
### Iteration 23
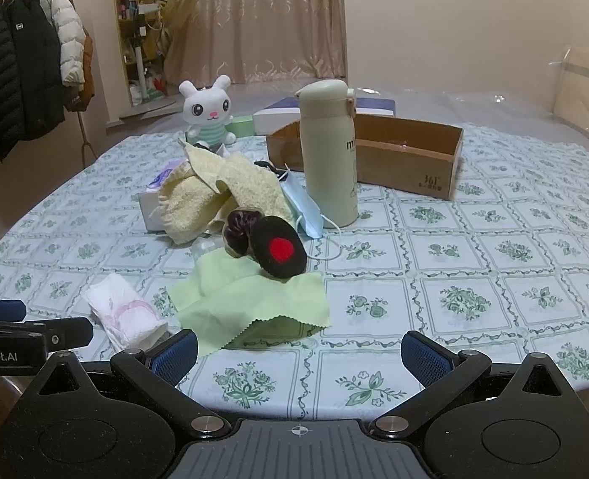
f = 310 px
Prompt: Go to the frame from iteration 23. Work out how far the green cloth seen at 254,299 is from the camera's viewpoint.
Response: 26.6 cm


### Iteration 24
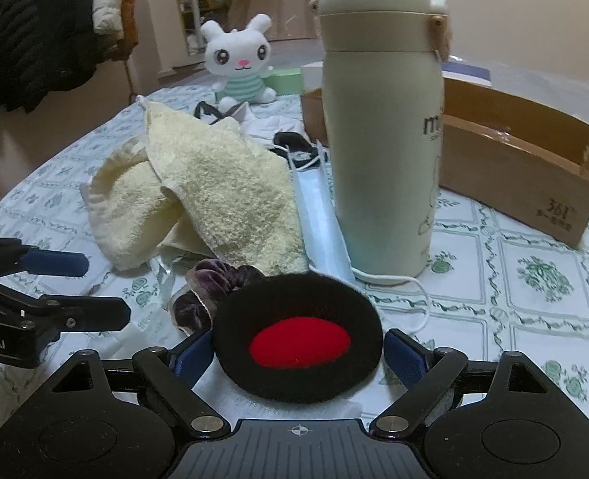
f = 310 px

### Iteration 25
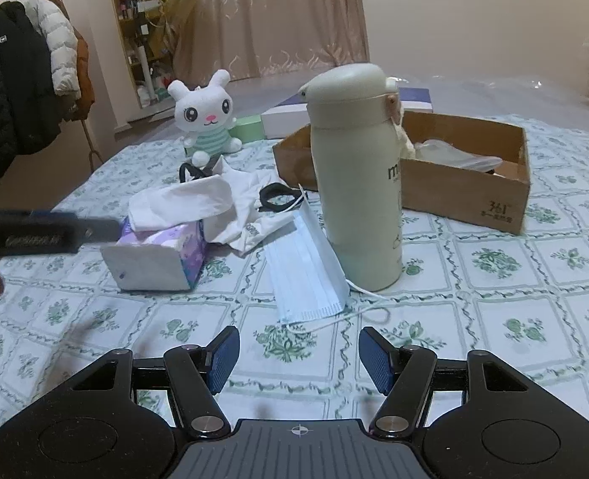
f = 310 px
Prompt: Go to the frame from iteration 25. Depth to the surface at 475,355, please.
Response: 7.8 cm

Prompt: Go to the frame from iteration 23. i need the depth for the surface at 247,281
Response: 29.1 cm

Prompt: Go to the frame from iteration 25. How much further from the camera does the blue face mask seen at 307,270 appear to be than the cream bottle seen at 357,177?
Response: 9.3 cm

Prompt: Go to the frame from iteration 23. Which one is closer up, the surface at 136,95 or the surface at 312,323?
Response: The surface at 312,323

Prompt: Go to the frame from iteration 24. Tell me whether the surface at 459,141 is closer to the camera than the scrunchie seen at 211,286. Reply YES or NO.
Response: NO

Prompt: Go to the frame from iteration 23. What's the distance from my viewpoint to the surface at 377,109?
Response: 74.8 cm

